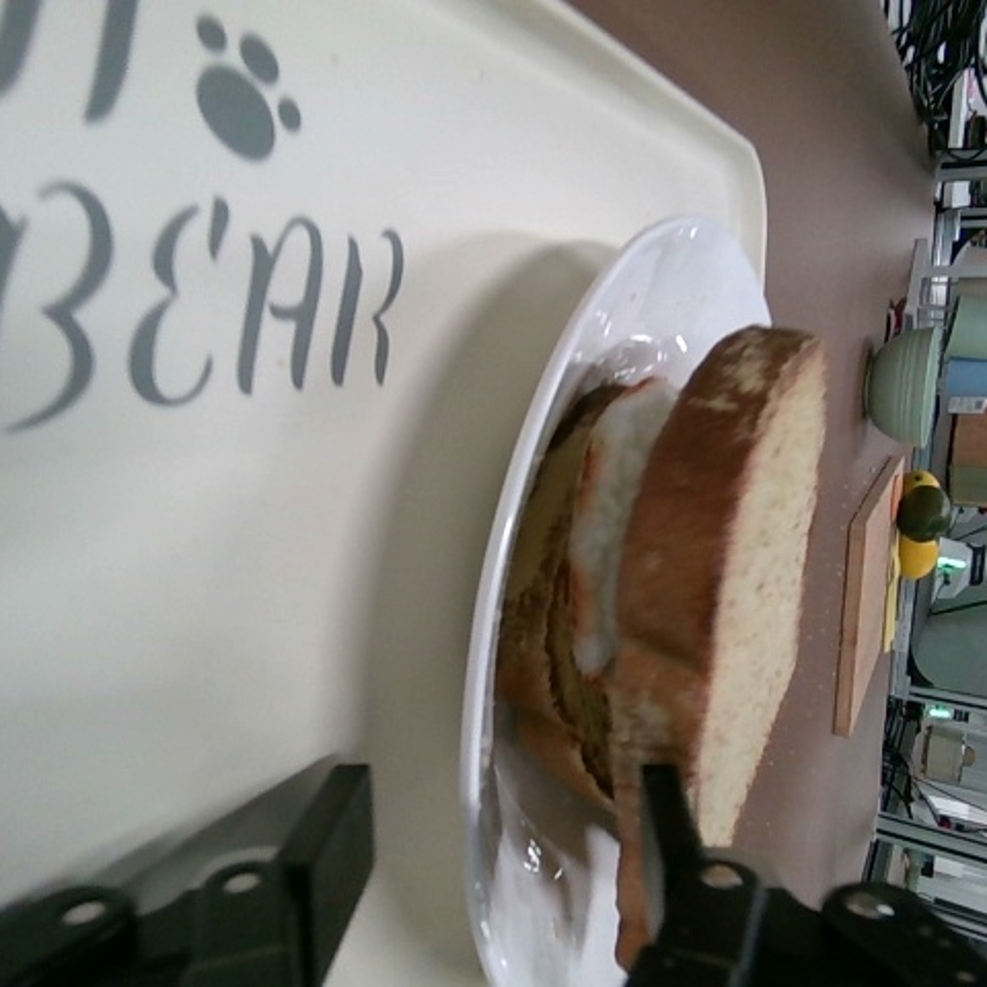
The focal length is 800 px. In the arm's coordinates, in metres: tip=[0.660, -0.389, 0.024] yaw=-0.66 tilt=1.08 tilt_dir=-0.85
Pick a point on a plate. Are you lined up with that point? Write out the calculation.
Plate: at (679, 288)
Spot straight below the gripper: (494, 800)
Gap right in the picture ≈ 0.102 m
Gap up in the picture ≈ 0.102 m
Picture right, in the arm's axes = (cos(yaw), sin(yaw)) = (cos(-0.66), sin(-0.66)) = (0.790, -0.613)
Picture up, in the arm's axes = (-sin(yaw), cos(yaw)) = (0.613, 0.790)
Move = gap right × picture right + gap up × picture up = 0.102 × (0.790, -0.613) + 0.102 × (0.613, 0.790) = (0.143, 0.018) m
Goal = tip + move = (0.660, -0.389) + (0.143, 0.018) = (0.803, -0.371) m
Length of the move = √(0.143² + 0.018²) = 0.144 m
Lined up (within 0.02 m)? 0.144 ≥ 0.02, so no
